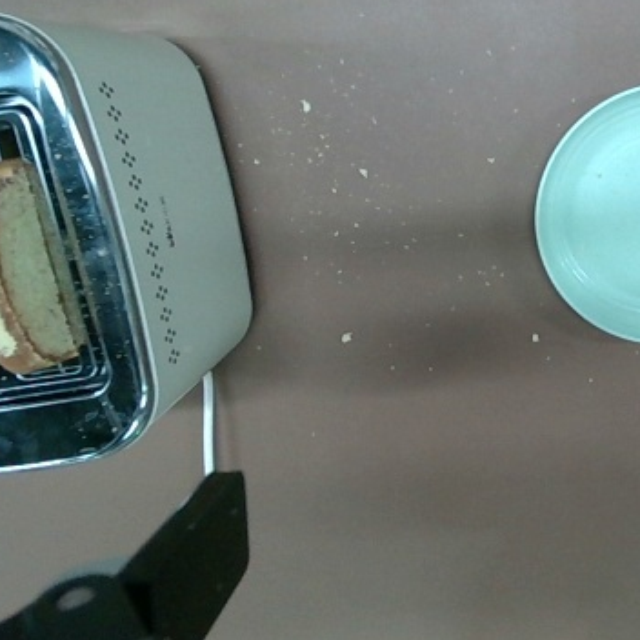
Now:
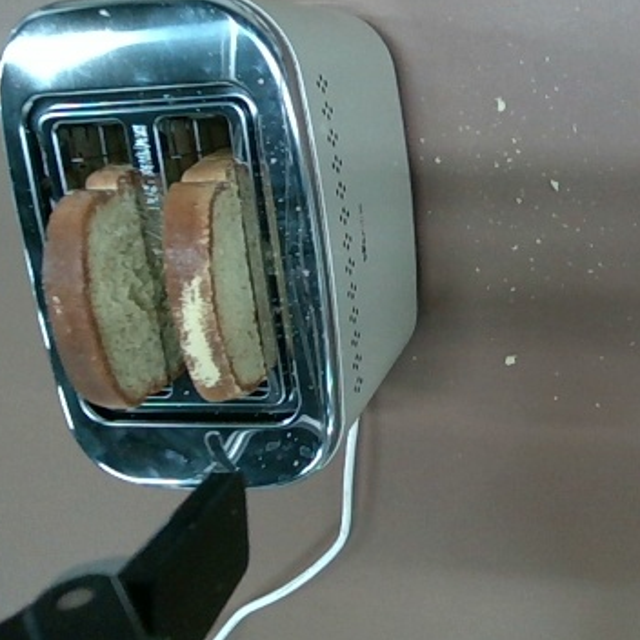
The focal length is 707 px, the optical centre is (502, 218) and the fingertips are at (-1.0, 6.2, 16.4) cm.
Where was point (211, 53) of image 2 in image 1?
out of view
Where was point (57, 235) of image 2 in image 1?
out of view
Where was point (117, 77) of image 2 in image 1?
out of view
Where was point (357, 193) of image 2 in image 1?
[157, 186]
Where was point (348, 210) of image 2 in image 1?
[146, 200]
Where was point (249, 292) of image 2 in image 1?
[50, 276]
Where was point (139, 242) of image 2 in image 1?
out of view
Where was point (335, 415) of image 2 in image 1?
[147, 381]
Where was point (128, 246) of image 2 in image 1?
out of view
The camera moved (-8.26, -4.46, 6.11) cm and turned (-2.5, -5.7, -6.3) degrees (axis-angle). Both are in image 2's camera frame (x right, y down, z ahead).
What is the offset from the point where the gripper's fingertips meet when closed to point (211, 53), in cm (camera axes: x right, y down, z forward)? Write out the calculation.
In image 1: out of view, so can't triangulate
Estimated depth ≈ 30.5 cm
Right of the camera = (x − centre x) × depth / focal length = (211 − 502) × 30.5 / 707 = -12.6 cm
Down from the camera = (y − centre y) × depth / focal length = (53 − 218) × 30.5 / 707 = -7.1 cm
Offset = (right, down, depth) − fingertips = (-12.6, -7.1, 30.5) − (-1.0, 6.2, 16.4) = (-11.6, -13.3, 14.1) cm
If I closed now, would that point be between the fingertips? no
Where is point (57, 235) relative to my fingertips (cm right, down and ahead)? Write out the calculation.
In image 1: out of view, so can't triangulate
Estimated depth ≈ 28.6 cm
Right of the camera ≈ -18.2 cm
Down from the camera ≈ 0.7 cm
Offset = (right, down, depth) − fingertips = (-18.2, 0.7, 28.6) − (-1.0, 6.2, 16.4) = (-17.2, -5.5, 12.2) cm
If I closed now, would that point be between the fingertips? no
